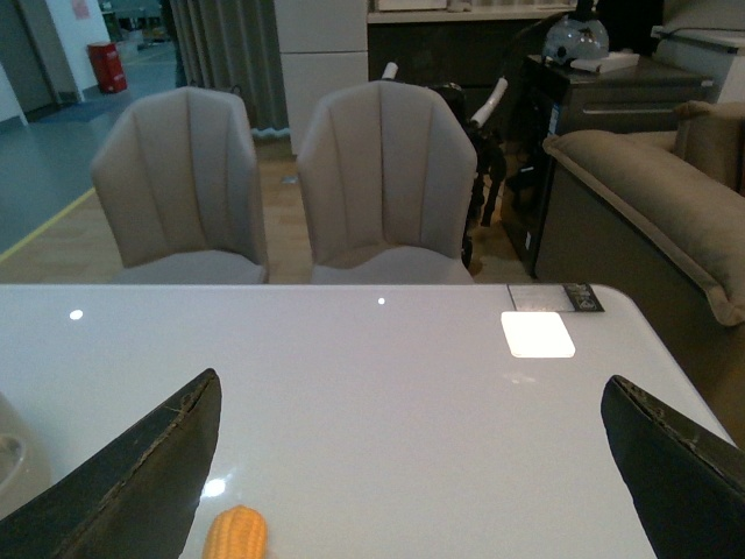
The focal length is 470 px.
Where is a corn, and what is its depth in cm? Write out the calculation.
Location: (236, 536)
Opposite edges: (210, 532), (265, 532)
Size in pixels = 265 - 210 = 55 px
Physical size: about 4.4 cm
Depth = focal length * physical size / size in pixels = 470 * 4.4 / 55 = 37.6 cm
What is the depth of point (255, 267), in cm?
132.1
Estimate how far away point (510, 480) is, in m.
0.477
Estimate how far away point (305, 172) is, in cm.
110.4
